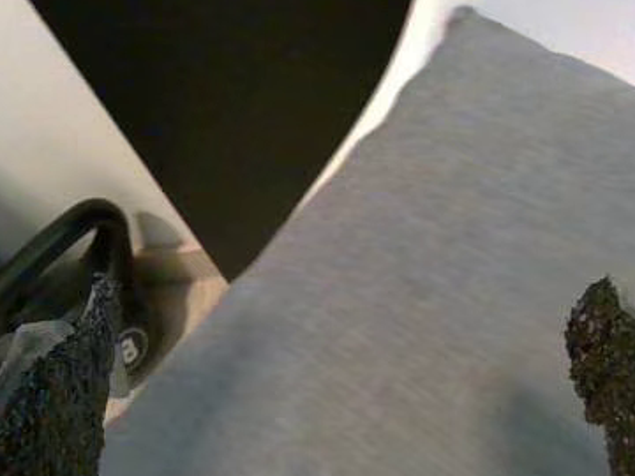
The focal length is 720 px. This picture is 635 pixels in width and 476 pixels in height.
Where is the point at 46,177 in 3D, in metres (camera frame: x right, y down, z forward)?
(-0.323, -0.073, 0.838)

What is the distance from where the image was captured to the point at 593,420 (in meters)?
0.11

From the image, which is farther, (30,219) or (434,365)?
(30,219)

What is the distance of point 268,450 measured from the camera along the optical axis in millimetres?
178

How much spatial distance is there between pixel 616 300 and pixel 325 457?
0.308 feet

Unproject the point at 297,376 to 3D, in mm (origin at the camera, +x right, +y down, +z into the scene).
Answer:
(-6, 37, 192)

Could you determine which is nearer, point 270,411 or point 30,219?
point 270,411

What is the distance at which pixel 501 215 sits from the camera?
225mm

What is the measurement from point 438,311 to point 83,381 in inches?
4.95

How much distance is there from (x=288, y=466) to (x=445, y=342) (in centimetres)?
5.3

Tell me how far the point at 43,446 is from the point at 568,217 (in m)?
0.18

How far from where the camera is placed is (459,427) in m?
0.17

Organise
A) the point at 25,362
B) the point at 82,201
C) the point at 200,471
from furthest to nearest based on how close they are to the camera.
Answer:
1. the point at 82,201
2. the point at 200,471
3. the point at 25,362

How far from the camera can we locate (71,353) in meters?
0.09

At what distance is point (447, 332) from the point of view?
19.4cm

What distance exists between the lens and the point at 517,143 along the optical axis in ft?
0.87

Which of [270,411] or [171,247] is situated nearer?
[270,411]

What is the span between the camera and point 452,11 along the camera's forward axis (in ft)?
1.24

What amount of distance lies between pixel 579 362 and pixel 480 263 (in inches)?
3.98

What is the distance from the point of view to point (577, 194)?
23.2 centimetres

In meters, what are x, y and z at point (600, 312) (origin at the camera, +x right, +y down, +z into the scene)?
(0.040, 0.011, 0.104)

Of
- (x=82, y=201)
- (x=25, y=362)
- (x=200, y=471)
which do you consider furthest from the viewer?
(x=82, y=201)

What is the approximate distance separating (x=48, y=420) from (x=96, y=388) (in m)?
0.02
